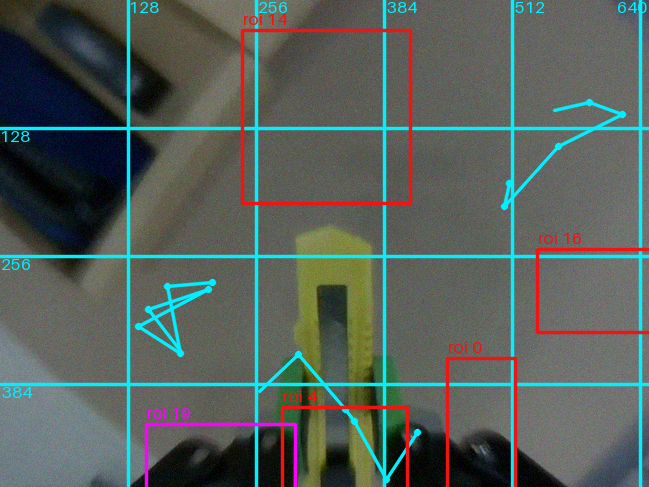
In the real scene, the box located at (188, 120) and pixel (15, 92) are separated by 0.140 metres, point to point.
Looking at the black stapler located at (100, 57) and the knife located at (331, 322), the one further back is the black stapler.
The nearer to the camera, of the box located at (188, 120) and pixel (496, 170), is the box located at (188, 120).
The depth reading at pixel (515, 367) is 0.384 metres.
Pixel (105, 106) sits 0.319 metres from the camera.
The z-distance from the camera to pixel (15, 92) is 0.251 metres.
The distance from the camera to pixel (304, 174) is 0.341 metres.
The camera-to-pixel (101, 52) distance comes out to 0.278 metres.
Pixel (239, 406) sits 0.376 metres from the camera.
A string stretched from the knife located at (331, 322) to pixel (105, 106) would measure 0.287 metres.
